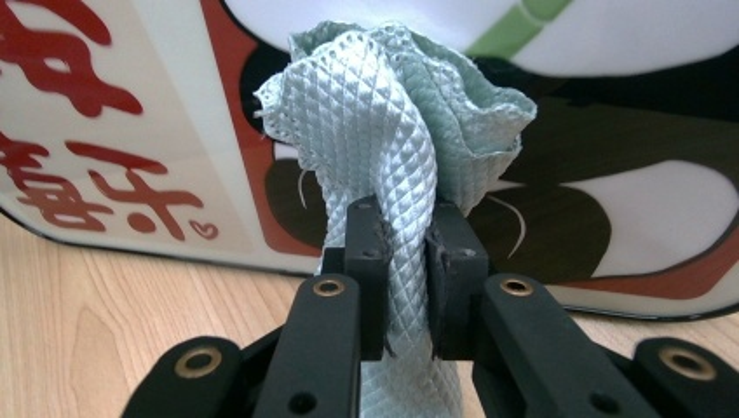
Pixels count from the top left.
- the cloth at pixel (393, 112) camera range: 3 inches
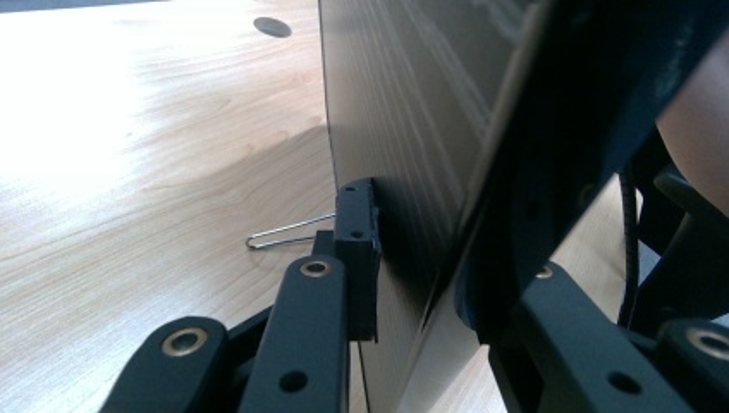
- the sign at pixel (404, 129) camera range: 3 inches
